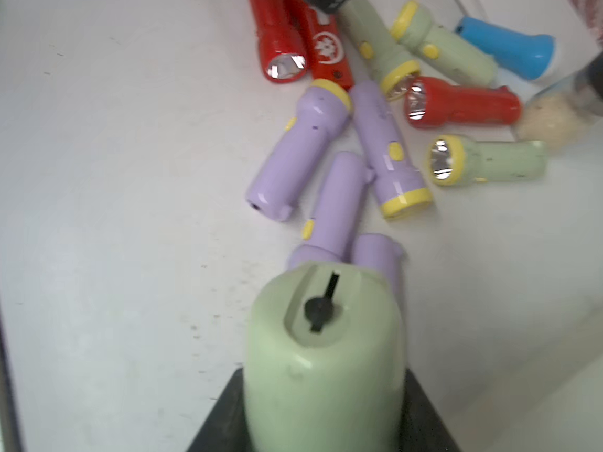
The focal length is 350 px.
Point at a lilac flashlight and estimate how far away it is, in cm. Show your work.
Position in the image: (400, 190)
Opposite edges: (356, 84), (410, 212)
Apparent size = √((410 - 356)² + (212 - 84)²) = 139 px
Real size ≈ 12.2 cm
Distance = focal length · real size / apparent size = 350 · 12.2 / 139 = 30.7 cm
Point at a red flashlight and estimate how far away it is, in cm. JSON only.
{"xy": [439, 103], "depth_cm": 34.0}
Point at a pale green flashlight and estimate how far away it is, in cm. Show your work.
Position in the image: (446, 50)
Opposite edges: (399, 15), (493, 82)
Apparent size = √((493 - 399)² + (82 - 15)²) = 115 px
Real size ≈ 12.2 cm
Distance = focal length · real size / apparent size = 350 · 12.2 / 115 = 37.1 cm
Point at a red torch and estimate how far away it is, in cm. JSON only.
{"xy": [327, 70], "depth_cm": 33.3}
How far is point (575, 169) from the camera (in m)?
0.41
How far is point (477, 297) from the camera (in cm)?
32.7
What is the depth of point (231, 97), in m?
0.33
